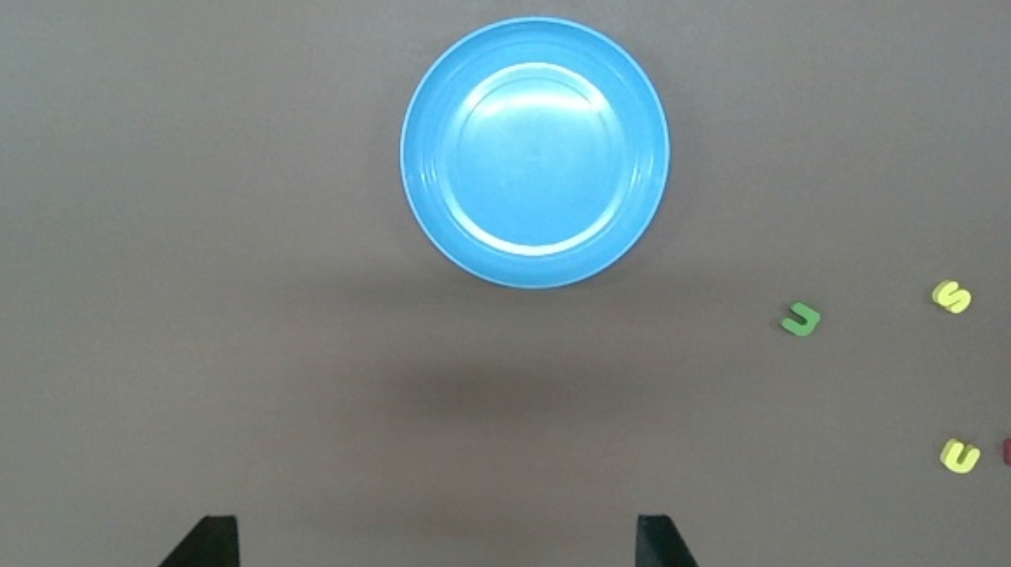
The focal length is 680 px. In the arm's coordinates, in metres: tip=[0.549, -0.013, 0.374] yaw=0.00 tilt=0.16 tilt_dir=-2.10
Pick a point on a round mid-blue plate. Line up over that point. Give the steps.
Round mid-blue plate: pixel (536, 141)
Where the gripper would land: (507, 248)
Error right in the image ~ 0.022 m
Error up in the image ~ 0.081 m
Image right, in the arm's axes = (cos(yaw), sin(yaw)) = (cos(0.00), sin(0.00)) = (1.000, 0.000)
Image up, in the arm's axes = (-sin(yaw), cos(yaw)) = (0.000, 1.000)
Move = error right * image right + error up * image up = 0.022 * (1.000, 0.000) + 0.081 * (0.000, 1.000) = (0.022, 0.081) m
Target = tip + move = (0.549, -0.013) + (0.022, 0.081) = (0.571, 0.068) m
Length of the move = sqrt(0.022**2 + 0.081**2) = 0.084 m
Lined up already (within 0.02 m)? 0.084 >= 0.02, so no
